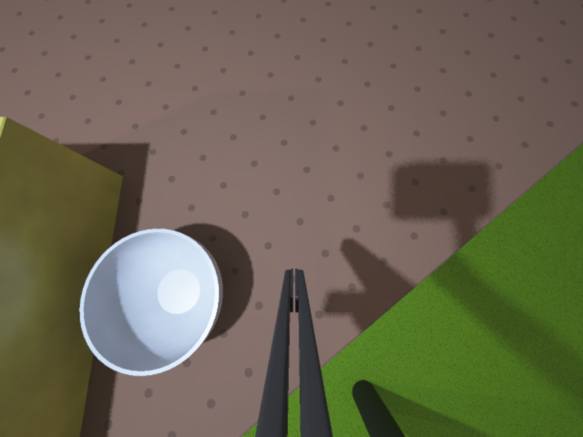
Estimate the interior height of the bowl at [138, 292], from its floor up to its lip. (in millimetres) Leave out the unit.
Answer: 43
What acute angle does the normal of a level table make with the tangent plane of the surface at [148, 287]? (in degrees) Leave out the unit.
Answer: 60
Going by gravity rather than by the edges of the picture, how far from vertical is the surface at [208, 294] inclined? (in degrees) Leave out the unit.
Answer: 55
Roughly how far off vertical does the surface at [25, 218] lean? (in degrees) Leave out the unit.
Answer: 0
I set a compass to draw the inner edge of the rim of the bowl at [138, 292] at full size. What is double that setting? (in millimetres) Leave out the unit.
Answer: 100
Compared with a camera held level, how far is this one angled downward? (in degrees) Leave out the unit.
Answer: 78
